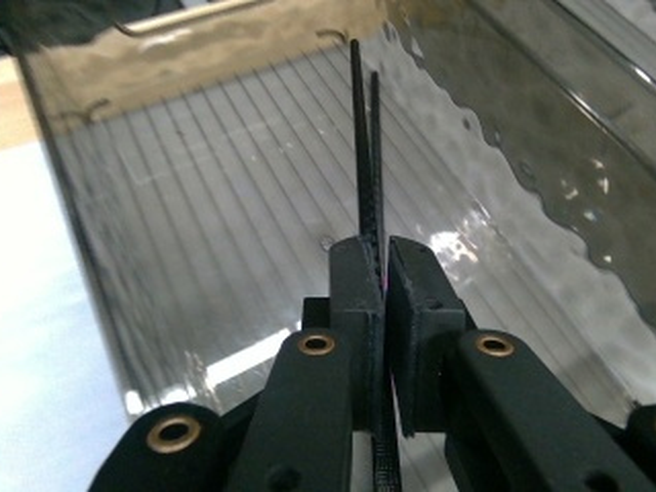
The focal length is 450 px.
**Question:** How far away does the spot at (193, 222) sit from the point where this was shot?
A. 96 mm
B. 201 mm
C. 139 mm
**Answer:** B. 201 mm

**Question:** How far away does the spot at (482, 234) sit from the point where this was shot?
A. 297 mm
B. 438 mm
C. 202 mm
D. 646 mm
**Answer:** C. 202 mm

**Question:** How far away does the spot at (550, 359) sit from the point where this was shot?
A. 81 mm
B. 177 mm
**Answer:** B. 177 mm

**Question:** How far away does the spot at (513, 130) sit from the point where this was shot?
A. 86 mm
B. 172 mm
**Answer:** B. 172 mm

